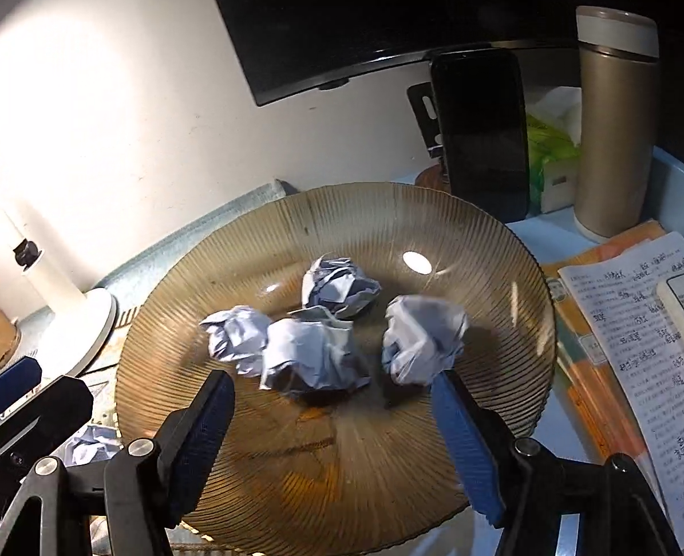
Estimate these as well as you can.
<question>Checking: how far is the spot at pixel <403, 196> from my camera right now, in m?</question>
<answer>0.276 metres</answer>
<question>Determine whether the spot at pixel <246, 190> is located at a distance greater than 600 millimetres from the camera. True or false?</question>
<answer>false</answer>
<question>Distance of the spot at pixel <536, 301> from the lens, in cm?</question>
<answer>17.4 centimetres</answer>
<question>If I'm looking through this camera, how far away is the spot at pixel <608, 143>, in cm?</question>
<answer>20.7 centimetres</answer>
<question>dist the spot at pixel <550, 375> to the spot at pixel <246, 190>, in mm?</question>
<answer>371 millimetres</answer>
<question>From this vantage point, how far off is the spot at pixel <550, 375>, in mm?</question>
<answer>131 millimetres</answer>
